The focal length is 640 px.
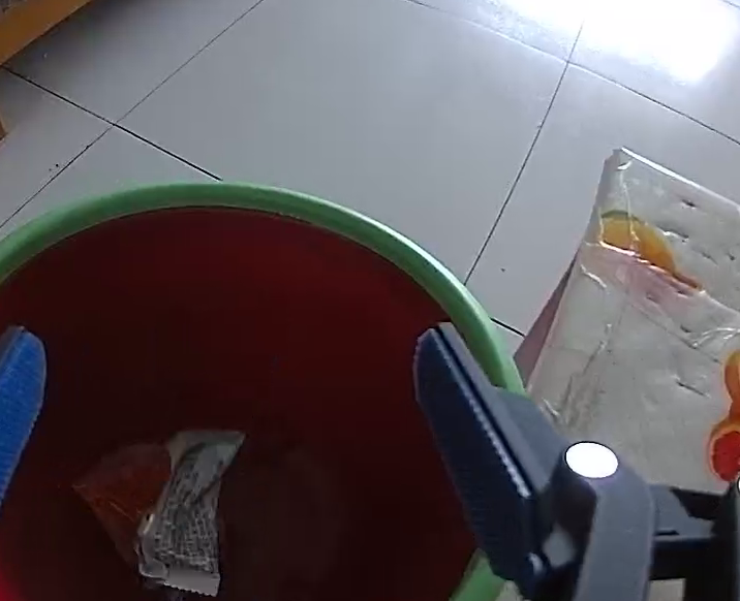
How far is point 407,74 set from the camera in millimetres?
1039

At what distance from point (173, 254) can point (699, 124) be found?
1.10m

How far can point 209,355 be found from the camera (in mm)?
355

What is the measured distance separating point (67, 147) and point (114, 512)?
2.289ft

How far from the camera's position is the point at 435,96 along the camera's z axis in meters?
1.02

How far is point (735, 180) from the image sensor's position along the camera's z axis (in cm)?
99.7

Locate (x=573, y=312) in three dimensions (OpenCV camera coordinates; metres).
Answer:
(0.099, 0.009, 0.300)

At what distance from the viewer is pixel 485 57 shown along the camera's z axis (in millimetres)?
1087

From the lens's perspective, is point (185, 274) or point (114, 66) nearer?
point (185, 274)

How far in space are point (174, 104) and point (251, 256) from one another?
749 mm

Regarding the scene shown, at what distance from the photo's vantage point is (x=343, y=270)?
29.2 cm

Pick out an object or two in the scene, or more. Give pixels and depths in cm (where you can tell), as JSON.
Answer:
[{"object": "orange wrapper", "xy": [123, 479], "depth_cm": 38.1}, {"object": "grey wrapper", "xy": [187, 515]}]

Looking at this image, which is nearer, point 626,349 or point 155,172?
point 626,349

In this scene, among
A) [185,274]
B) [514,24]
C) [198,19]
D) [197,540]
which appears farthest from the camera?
[514,24]

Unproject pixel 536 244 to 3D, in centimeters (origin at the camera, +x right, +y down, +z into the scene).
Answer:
(23.8, -7.1, 88.0)

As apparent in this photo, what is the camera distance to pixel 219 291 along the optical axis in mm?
319

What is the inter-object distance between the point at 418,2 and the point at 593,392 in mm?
1083

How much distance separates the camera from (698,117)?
3.520ft
